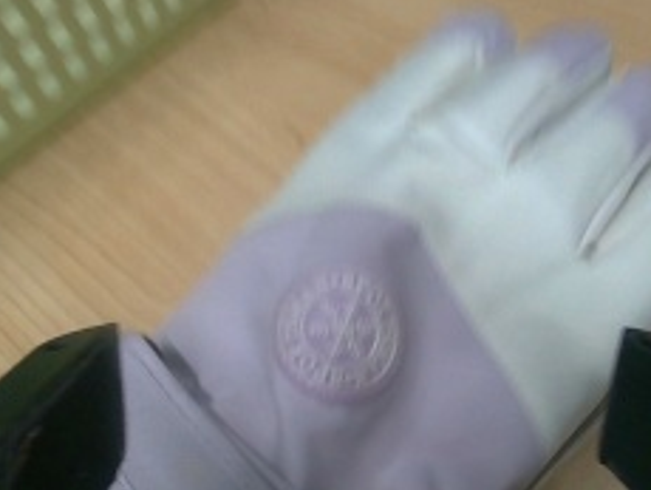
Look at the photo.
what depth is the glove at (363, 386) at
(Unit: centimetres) around 13.0 cm
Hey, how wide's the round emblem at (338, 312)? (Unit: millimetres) around 26 mm
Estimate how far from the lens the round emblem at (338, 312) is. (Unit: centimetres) around 13.3 cm
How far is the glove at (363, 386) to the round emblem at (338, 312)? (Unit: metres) around 0.017 m
